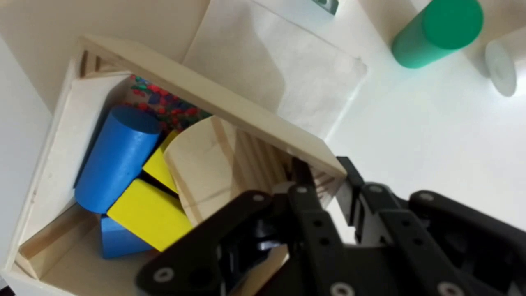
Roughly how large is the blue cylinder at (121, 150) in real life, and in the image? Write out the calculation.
Physical size ≈ 6.9 cm
Edges: (91, 210), (141, 111)
Size in pixels = √((141 - 91)² + (210 - 111)²) = 111 px
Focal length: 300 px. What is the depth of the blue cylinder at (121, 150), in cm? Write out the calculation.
Depth = focal length · physical size / size in pixels = 300 · 6.9 / 111 = 18.6 cm
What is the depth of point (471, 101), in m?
0.207
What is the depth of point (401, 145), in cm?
21.6
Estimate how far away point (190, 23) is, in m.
0.225
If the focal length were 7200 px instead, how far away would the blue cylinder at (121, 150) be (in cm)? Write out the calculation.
Depth = focal length · physical size / size in pixels = 7200 · 6.9 / 111 = 447.6 cm
